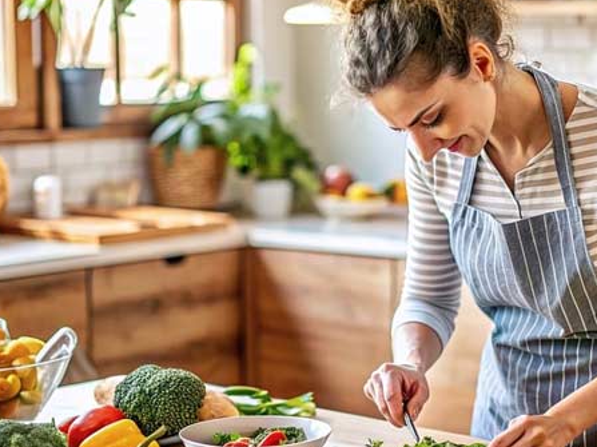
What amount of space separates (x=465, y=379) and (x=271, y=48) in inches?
70.7

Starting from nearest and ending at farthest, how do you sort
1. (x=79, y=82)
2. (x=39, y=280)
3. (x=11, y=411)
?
(x=11, y=411)
(x=39, y=280)
(x=79, y=82)

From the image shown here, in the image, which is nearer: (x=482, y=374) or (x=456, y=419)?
(x=482, y=374)

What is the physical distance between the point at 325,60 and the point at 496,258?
3028 millimetres

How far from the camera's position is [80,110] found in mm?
5001

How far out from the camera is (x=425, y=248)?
9.12 ft

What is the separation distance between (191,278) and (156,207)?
1.89 feet

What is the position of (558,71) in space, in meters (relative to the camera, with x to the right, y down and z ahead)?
(0.93, -0.54, 4.94)

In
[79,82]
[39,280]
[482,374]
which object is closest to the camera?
[482,374]

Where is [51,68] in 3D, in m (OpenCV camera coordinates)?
(-0.86, -0.54, 4.95)

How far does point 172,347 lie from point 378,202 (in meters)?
0.93

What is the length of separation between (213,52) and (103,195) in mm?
819

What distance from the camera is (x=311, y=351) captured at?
4827 millimetres

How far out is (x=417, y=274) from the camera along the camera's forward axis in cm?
279

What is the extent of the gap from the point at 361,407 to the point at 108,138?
54.5 inches

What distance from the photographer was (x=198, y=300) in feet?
15.6

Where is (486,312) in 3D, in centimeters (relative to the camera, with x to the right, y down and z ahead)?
(38, 18, 284)

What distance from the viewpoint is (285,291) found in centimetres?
485

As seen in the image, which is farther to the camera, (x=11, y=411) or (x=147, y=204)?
(x=147, y=204)

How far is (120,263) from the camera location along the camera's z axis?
4.46 meters

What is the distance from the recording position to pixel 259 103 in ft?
17.5

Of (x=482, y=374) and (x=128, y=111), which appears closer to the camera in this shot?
(x=482, y=374)

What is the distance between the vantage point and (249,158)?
207 inches
